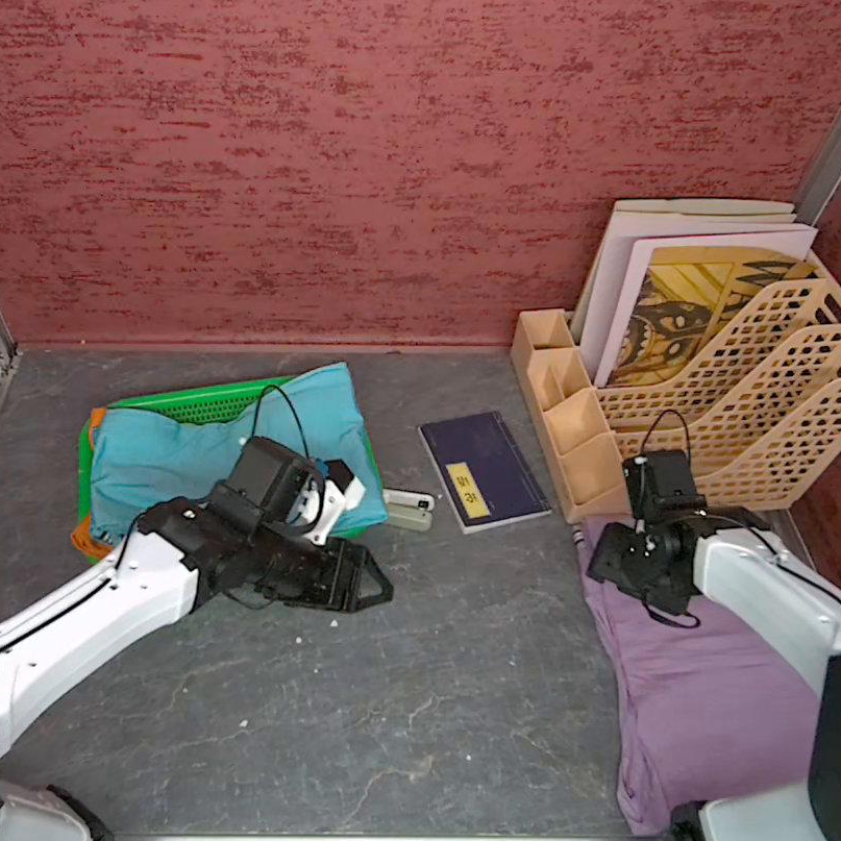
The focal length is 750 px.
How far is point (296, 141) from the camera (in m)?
0.98
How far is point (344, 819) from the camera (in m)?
0.80
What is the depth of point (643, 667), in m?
0.88
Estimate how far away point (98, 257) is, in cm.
113.1
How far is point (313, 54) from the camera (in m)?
0.89
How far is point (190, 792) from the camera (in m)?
0.82
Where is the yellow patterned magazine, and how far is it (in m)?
(685, 297), 0.995 m
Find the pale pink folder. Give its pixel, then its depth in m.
(640, 228), 0.994 m
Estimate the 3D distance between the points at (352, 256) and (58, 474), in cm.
53.0
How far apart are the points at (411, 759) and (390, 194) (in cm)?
71.8
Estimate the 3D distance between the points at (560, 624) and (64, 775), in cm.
60.4
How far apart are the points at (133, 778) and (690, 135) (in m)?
1.03
